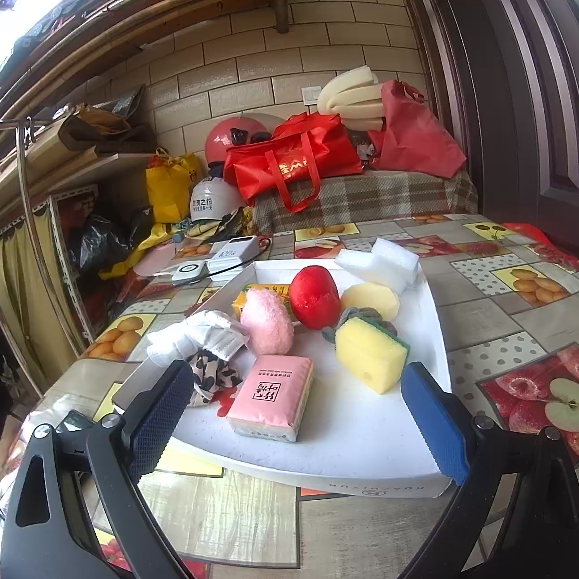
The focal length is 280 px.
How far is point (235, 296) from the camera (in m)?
0.37
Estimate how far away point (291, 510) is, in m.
0.13
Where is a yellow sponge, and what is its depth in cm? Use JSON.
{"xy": [370, 354], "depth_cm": 20.3}
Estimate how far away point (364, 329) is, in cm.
21.7
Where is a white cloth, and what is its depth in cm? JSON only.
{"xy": [202, 336], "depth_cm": 21.0}
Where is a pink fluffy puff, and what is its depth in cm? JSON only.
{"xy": [267, 327], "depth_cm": 24.0}
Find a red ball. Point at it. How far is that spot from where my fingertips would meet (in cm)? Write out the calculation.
Where the fingertips would meet: at (296, 365), depth ≈ 13.1 cm
Red ball: at (314, 298), depth ≈ 26.8 cm
Ahead = object depth - fingertip depth = 26.8 - 13.1 = 13.7 cm
Right of the fingertips ≈ 1.8 cm
Down from the fingertips ≈ -3.0 cm
Total distance = √(ahead² + right² + down²) = √(13.7² + 1.8² + (-3.0)²) = 14.1 cm
